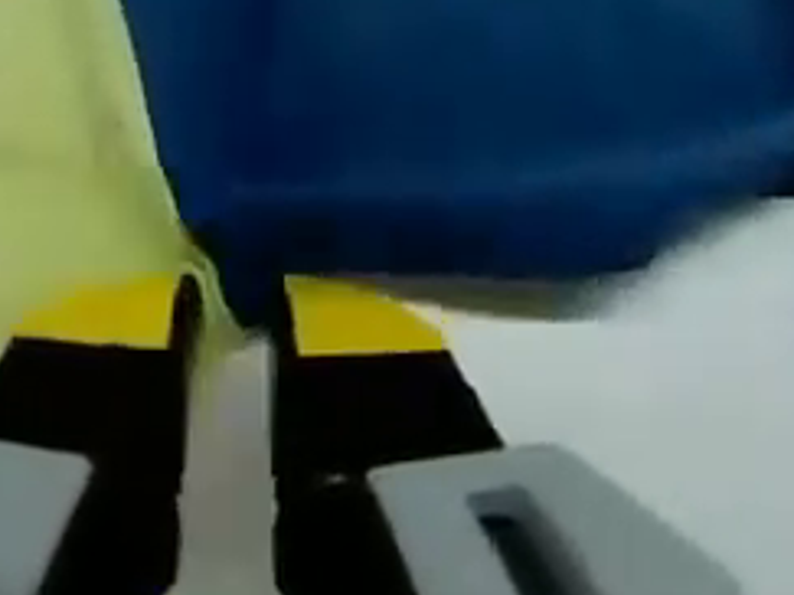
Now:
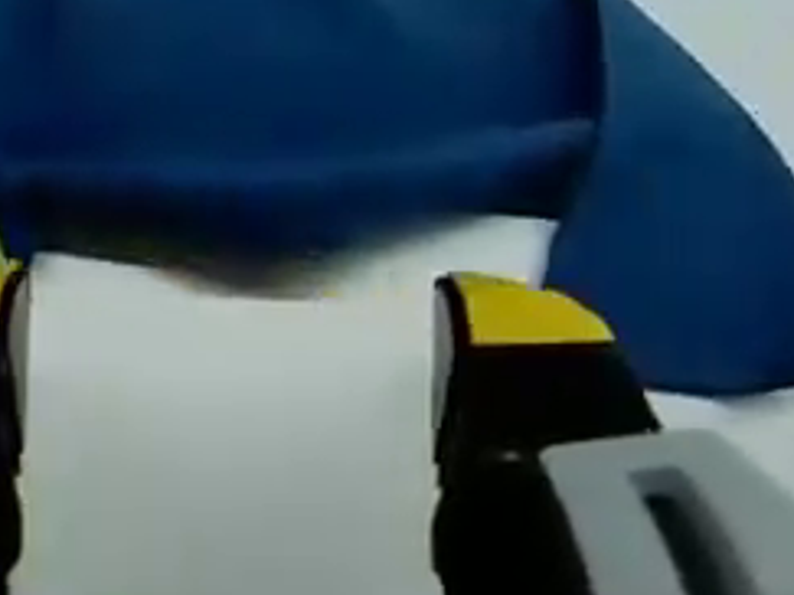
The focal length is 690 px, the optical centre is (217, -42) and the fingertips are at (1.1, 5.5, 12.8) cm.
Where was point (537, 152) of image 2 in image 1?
out of view
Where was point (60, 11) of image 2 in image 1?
out of view
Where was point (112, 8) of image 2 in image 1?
out of view
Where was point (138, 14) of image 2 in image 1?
out of view
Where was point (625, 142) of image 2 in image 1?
out of view
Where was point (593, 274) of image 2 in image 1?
out of view
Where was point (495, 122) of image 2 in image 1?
[766, 101]
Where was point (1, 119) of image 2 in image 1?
[213, 90]
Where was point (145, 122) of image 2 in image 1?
[394, 99]
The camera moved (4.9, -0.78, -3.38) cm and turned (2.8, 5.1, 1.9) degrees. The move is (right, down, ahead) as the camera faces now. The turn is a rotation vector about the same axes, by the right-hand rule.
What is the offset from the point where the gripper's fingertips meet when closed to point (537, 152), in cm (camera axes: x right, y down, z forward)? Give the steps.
Match in image 1: out of view, so can't triangulate
Estimated depth ~ 15.1 cm
Right of the camera ~ 7.8 cm
Down from the camera ~ 4.7 cm
Offset = (right, down, depth) - fingertips = (7.8, 4.7, 15.1) - (1.1, 5.5, 12.8) = (6.7, -0.8, 2.3) cm
Would closing now pinch that exact spot? no
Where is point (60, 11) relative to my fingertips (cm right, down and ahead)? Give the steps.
Match in image 1: out of view, so can't triangulate
Estimated depth ~ 20.0 cm
Right of the camera ~ -4.7 cm
Down from the camera ~ 1.6 cm
Offset = (right, down, depth) - fingertips = (-4.7, 1.6, 20.0) - (1.1, 5.5, 12.8) = (-5.8, -3.9, 7.2) cm
Would closing now pinch that exact spot? no
